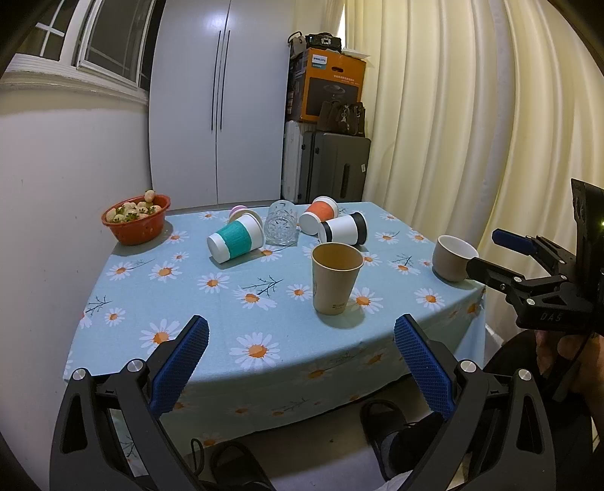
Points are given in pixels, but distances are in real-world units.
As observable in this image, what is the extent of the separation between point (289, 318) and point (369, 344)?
0.12 m

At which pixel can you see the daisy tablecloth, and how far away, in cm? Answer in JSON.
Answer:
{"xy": [227, 303], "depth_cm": 33.2}

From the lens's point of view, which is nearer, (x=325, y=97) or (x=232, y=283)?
(x=232, y=283)

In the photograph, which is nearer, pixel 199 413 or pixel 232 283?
pixel 199 413

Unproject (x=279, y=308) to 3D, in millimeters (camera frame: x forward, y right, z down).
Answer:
(334, -33, 83)

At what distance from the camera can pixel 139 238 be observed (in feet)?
1.40

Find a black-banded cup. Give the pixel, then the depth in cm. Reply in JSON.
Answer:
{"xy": [344, 229], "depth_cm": 47.3}

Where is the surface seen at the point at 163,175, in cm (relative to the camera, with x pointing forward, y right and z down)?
(142.4, -101.9, -56.5)

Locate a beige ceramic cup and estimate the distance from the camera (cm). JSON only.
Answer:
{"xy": [453, 257], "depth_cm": 38.2}

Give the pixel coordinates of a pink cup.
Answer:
[238,210]

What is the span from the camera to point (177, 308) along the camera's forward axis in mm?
306

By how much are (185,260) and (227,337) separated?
0.21 m

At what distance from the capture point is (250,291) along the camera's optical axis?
36.0 cm

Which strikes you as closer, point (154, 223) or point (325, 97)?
point (154, 223)

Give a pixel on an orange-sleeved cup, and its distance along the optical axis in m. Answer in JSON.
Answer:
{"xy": [319, 214], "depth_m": 0.527}

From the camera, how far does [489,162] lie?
2.136 feet

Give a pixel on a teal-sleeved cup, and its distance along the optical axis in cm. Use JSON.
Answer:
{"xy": [236, 242], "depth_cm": 40.6}

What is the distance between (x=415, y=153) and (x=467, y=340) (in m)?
1.02

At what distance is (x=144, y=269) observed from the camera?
37.0 cm

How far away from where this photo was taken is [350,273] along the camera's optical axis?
28.3cm

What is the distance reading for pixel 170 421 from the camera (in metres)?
0.23

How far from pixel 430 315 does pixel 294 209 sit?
0.36m

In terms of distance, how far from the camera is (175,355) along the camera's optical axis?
76 mm
